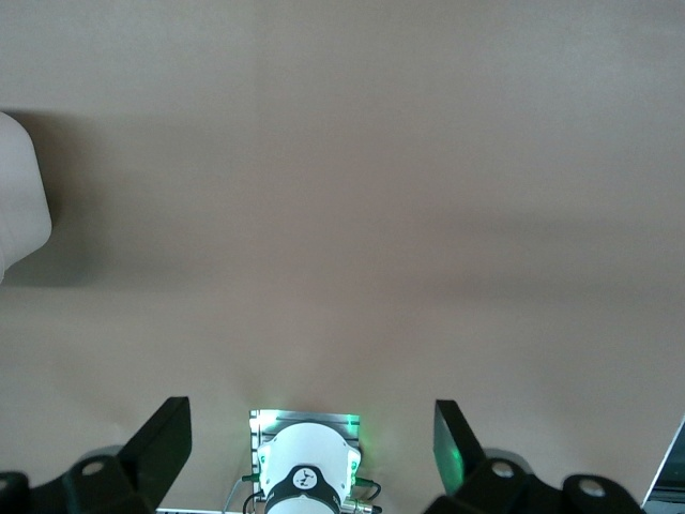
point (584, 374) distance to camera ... 0.701 meters
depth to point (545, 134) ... 0.560 meters
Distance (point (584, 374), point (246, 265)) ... 0.594 meters
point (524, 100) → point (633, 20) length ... 0.151 meters
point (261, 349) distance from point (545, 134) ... 0.537 meters
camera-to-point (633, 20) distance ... 0.511 meters
